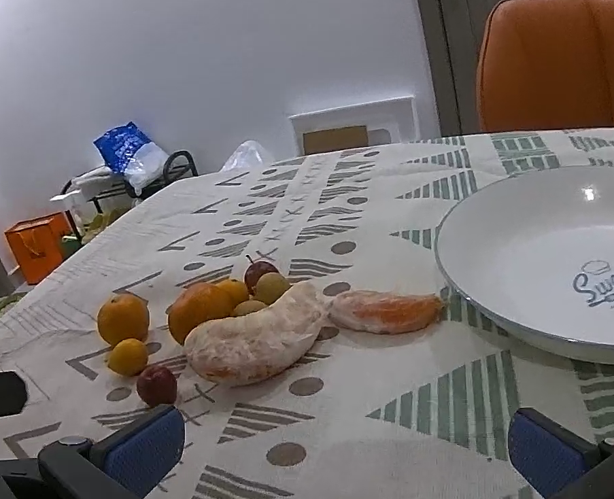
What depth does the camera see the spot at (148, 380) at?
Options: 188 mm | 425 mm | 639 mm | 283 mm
283 mm

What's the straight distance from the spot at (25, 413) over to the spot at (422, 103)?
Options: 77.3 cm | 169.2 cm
169.2 cm

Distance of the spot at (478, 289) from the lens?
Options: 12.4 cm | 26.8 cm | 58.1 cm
26.8 cm

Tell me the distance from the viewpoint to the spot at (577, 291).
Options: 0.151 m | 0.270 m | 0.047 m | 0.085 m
0.270 m

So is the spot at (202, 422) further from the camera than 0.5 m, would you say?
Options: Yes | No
No

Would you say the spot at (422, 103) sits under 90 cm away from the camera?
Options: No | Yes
No

